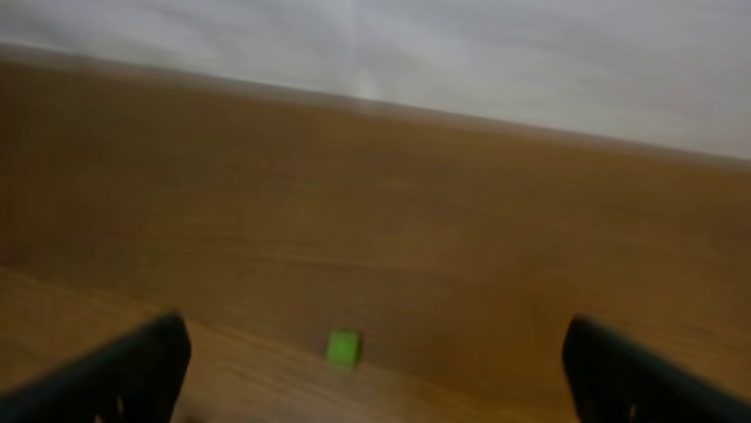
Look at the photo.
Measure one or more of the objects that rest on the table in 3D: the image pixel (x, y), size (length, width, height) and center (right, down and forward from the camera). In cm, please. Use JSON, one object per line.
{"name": "green cube", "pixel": [343, 347], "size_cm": [3.1, 2.9, 2.6], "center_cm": [-3.1, 13.7, 38.3]}

